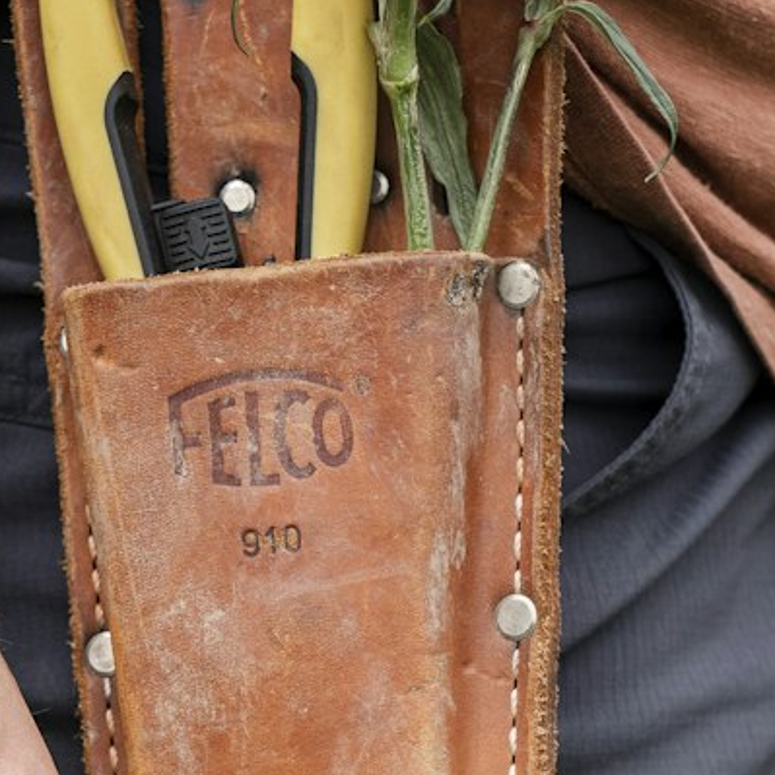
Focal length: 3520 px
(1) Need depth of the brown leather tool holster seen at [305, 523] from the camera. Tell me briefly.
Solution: About 59.3 centimetres.
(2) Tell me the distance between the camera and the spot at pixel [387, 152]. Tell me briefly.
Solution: Estimated at 61.1 centimetres.
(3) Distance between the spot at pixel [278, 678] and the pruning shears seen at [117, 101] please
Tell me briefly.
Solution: It comes to 10.4 centimetres.
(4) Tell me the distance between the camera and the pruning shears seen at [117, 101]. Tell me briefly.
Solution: Roughly 60.8 centimetres.
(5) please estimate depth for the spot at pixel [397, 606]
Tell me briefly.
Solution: 59.2 centimetres, roughly.
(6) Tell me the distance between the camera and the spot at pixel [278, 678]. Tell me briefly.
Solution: It's 59.3 centimetres away.
